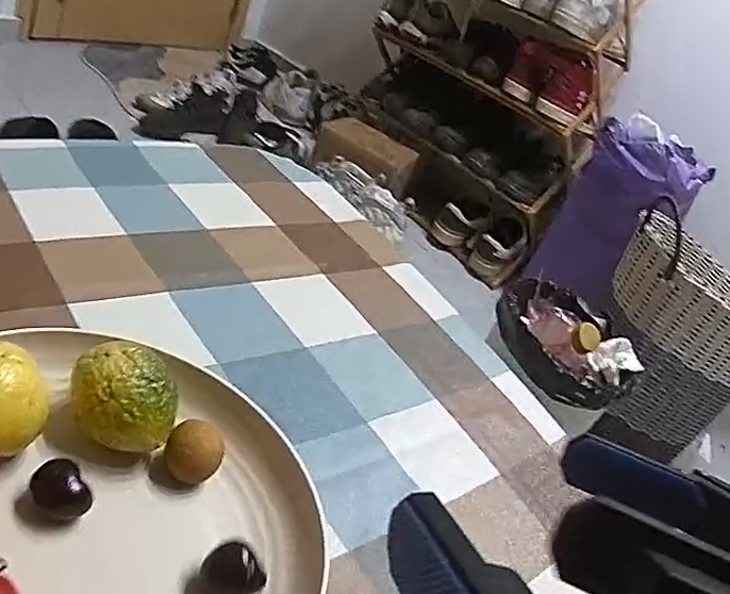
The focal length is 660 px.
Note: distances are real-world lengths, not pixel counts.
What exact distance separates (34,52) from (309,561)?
2251 millimetres

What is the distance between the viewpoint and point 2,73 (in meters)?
1.73

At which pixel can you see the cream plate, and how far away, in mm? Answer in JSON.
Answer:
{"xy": [287, 459], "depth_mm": 290}

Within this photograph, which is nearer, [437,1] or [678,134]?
[678,134]

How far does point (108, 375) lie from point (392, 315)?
10.22 inches

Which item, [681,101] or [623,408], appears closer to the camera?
[623,408]

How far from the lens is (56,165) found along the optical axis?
461mm

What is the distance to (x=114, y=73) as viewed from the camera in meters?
2.04

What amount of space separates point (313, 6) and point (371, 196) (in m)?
1.30

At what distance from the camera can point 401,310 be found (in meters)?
0.49

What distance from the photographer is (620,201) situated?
4.573ft

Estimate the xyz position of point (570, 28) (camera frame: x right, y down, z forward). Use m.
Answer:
(0.539, -0.630, 1.450)

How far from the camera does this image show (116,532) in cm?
24.4

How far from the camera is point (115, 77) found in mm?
2017

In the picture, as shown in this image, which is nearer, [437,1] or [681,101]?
[681,101]

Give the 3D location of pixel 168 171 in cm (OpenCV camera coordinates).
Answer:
(-16.0, -10.6, 52.1)

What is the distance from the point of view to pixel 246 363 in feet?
1.22

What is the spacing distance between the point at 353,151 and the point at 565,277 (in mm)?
632
